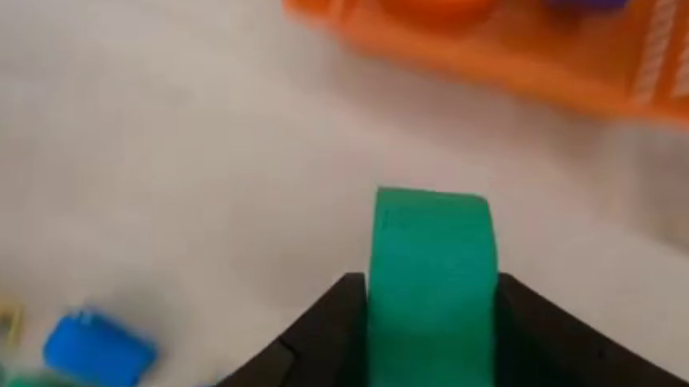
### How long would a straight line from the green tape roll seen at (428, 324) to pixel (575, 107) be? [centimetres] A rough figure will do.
17

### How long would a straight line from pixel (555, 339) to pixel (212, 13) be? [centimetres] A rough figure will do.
21

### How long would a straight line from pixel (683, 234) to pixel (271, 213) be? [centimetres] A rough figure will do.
18

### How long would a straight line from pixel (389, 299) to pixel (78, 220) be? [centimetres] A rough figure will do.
18

